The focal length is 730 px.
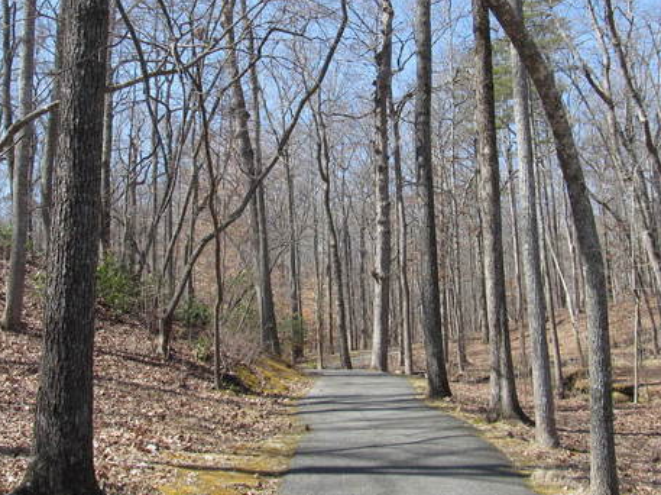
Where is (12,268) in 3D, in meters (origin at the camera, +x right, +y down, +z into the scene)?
(-5.37, 0.35, 12.08)

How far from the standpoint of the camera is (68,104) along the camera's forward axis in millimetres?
5503

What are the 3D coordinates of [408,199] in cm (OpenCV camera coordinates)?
(395, -253, 3734)

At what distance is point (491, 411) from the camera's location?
11.2m

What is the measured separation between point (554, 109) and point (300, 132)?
88.7ft

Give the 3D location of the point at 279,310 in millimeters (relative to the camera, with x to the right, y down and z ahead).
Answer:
(-2683, 3214, 38395)

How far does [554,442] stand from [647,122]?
10.0m

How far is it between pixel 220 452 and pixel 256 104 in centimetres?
1469

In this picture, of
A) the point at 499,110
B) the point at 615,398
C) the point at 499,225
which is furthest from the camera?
the point at 499,110

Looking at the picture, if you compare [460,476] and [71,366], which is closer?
[71,366]

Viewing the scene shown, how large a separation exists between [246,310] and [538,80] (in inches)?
576

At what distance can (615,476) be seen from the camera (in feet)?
20.8

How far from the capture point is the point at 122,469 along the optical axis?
687 centimetres

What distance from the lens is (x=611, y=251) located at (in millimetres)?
34349

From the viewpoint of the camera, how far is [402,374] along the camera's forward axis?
2134 cm

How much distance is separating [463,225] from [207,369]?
27388mm

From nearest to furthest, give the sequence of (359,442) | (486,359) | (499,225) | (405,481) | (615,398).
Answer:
1. (405,481)
2. (359,442)
3. (499,225)
4. (615,398)
5. (486,359)

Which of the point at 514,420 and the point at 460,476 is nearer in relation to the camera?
the point at 460,476

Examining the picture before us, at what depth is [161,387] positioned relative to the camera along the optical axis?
1154cm

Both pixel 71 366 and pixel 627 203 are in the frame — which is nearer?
pixel 71 366

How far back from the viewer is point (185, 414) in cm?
1025

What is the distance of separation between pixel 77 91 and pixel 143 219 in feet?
101

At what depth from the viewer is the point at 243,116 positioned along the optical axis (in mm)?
17826
